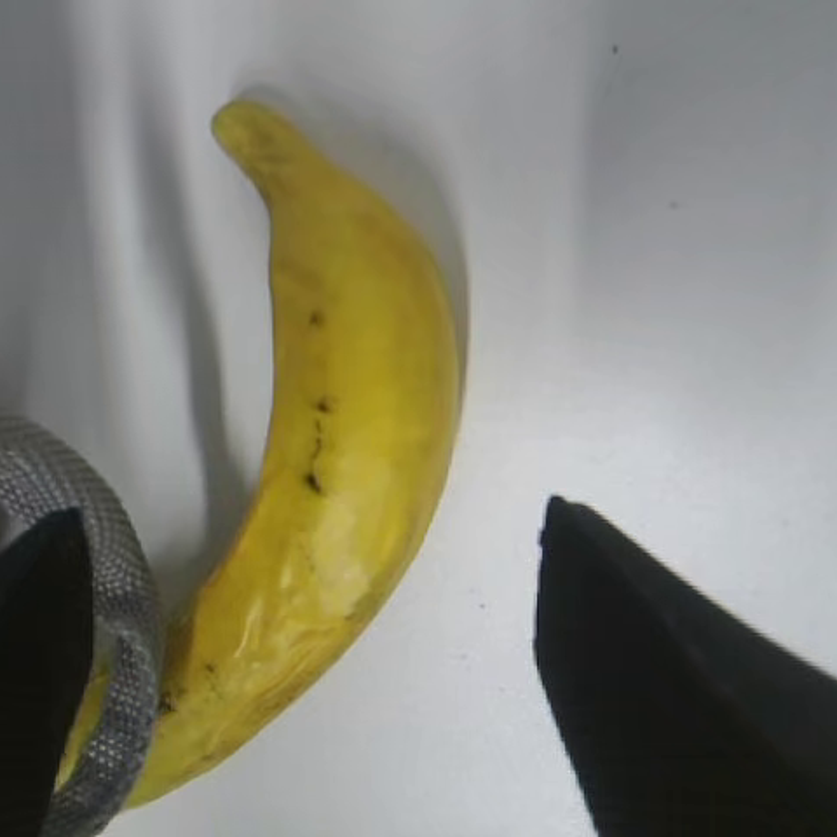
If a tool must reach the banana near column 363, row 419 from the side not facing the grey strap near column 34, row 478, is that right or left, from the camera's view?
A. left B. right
B
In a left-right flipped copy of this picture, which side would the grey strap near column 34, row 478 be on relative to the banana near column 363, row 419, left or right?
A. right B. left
A
